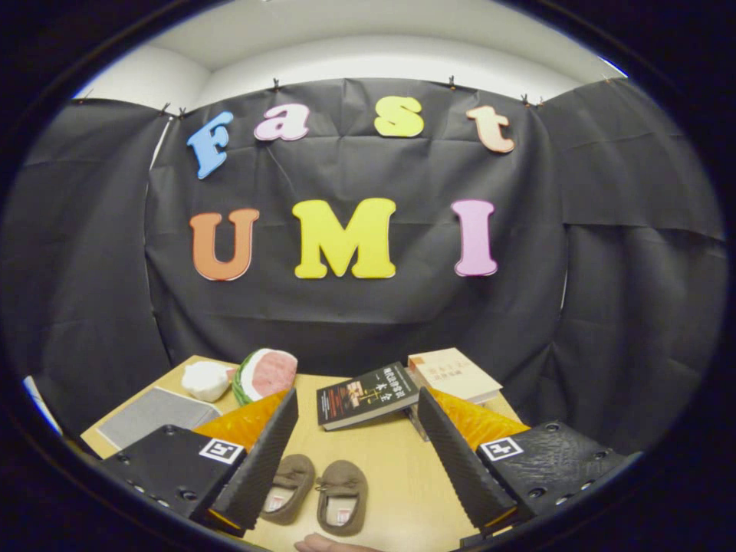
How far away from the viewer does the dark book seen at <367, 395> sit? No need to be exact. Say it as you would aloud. fifty-four centimetres
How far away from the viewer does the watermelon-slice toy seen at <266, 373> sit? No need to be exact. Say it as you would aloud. fifty-seven centimetres
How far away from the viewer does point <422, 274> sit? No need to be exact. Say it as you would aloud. eighty-three centimetres
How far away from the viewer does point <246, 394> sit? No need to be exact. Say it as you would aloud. forty-eight centimetres
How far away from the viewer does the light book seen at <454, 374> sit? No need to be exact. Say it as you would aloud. fifty-four centimetres
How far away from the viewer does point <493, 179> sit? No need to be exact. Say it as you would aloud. seventy-nine centimetres
